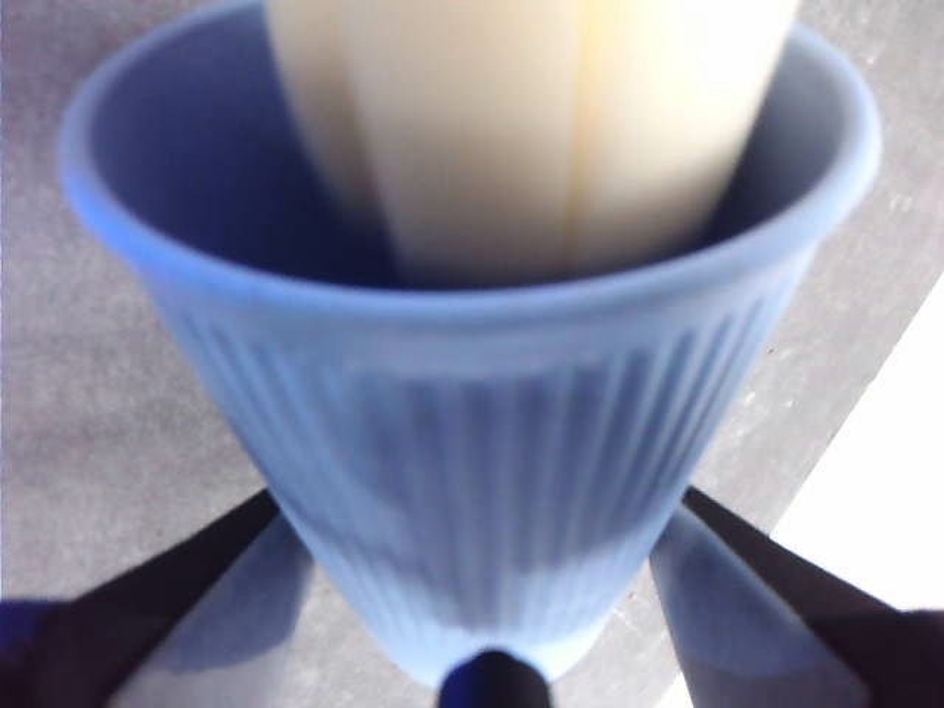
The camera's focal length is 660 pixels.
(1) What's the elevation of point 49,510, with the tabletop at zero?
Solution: Roughly 0 millimeters.
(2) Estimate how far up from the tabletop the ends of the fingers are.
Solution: Roughly 79 millimeters.
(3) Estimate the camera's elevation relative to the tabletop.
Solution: Roughly 145 millimeters.
